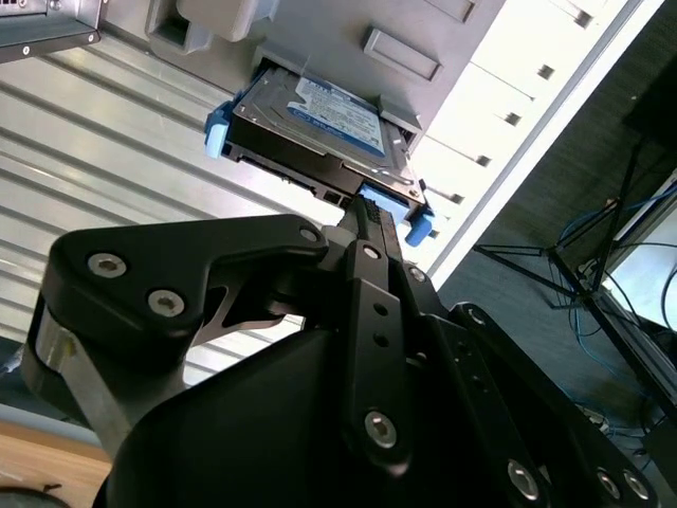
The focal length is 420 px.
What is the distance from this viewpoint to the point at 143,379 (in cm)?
7.1

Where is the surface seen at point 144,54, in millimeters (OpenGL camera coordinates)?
(-146, 149, -314)

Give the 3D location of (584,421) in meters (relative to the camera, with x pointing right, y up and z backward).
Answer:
(0.055, -0.038, -0.091)

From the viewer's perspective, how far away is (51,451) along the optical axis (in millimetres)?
813

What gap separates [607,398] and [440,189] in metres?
1.833

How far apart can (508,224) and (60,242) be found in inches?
53.77

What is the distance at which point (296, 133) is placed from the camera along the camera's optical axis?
0.196 meters

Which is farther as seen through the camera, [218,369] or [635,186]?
[635,186]

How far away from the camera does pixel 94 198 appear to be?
0.380 m

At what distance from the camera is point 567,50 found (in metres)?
0.307

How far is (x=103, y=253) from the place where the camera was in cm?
7.6

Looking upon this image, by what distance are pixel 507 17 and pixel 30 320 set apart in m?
0.547

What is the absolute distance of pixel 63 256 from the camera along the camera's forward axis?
7.1 cm

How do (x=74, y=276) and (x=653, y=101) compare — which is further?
(x=653, y=101)

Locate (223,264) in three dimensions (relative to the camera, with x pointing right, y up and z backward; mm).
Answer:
(-25, -3, -91)

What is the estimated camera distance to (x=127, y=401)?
0.067 metres

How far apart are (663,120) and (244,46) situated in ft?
4.076

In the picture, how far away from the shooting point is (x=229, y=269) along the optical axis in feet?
0.305

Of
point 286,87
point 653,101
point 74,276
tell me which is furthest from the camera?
point 653,101

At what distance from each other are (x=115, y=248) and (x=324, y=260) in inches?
2.10

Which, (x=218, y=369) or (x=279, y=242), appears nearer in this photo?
(x=279, y=242)

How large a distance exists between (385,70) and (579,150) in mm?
1097

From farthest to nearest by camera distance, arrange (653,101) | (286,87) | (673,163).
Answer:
(673,163)
(653,101)
(286,87)
